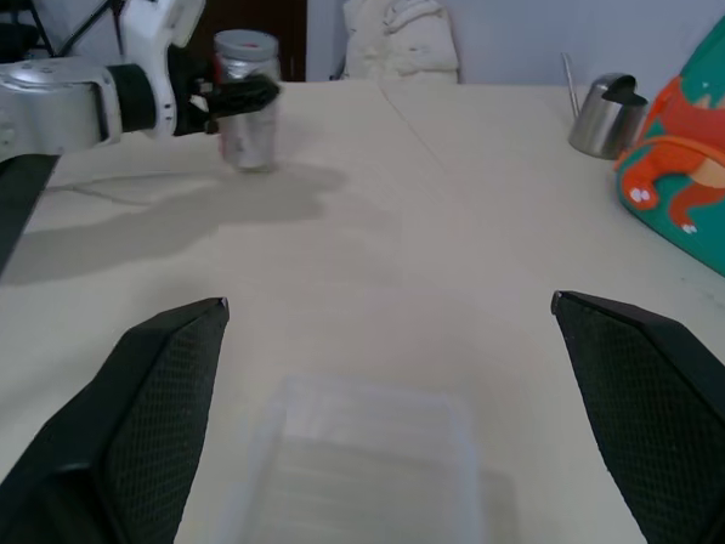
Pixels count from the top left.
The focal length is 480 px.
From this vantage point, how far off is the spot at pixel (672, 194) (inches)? 18.1 inches or so.
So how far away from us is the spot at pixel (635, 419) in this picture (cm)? Estimated at 7.6 centimetres.
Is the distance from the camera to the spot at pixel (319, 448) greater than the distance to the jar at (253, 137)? no
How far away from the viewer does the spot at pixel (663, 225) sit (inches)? It's roughly 18.4 inches from the lens.
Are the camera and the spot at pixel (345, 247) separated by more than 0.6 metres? no
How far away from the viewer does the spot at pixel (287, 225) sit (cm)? The camera is 41.9 centimetres from the spot at pixel (287, 225).
